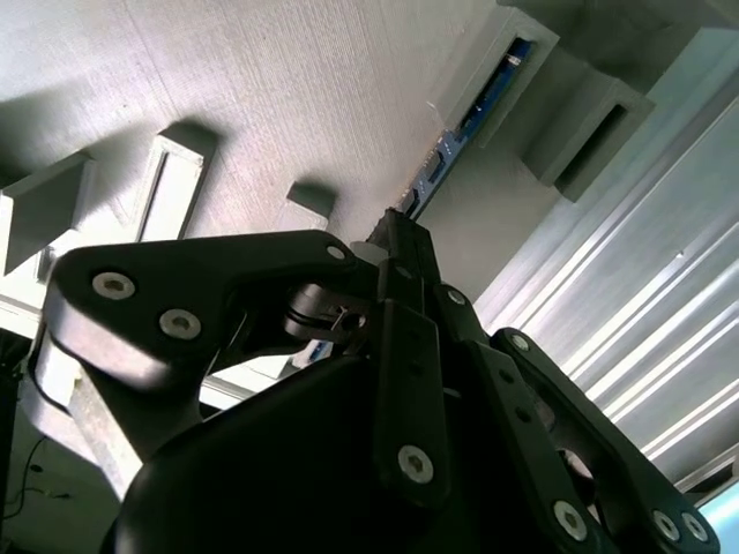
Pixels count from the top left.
**Question:** Taking the spot at pixel x=73, y=396 as the closer one, how much farther is the spot at pixel x=156, y=238? [mm]
**Answer:** Around 98 mm, I think.

**Question:** Please tell me the depth of the spot at pixel x=658, y=62 as seen from the camera. [mm]
**Answer:** Approximately 145 mm.

**Question:** What depth does the camera see the spot at pixel x=650, y=429 at? [mm]
**Answer:** About 241 mm.

**Question:** What's the range from the camera to the spot at pixel x=224, y=105? [mm]
**Answer:** Close to 155 mm.

**Question:** Say which is nearer to the lens: the spot at pixel x=62, y=40 or the spot at pixel x=95, y=506.
**Answer:** the spot at pixel x=62, y=40

